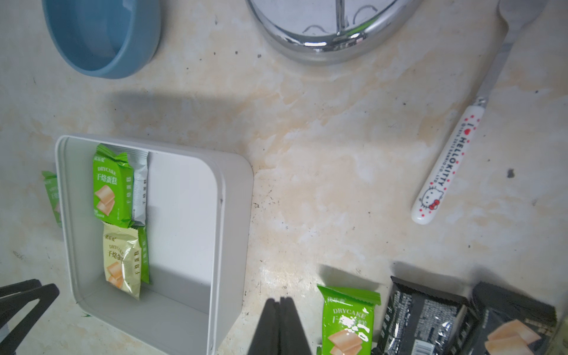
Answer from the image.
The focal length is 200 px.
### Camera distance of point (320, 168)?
around 7.0 in

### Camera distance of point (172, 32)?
around 7.8 in

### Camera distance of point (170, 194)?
around 9.1 in

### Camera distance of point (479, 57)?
around 5.3 in

